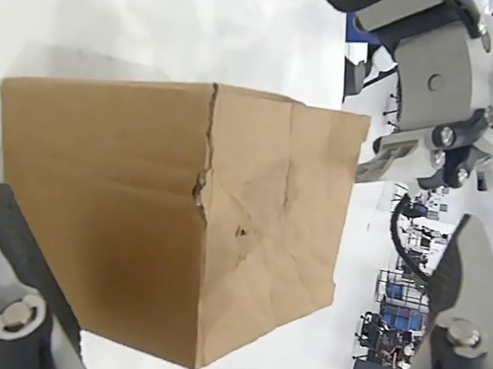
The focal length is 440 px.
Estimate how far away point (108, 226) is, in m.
0.129
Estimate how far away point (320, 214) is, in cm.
16.9
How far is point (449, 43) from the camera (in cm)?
20.6
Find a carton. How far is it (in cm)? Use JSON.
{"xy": [152, 209], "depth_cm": 12.2}
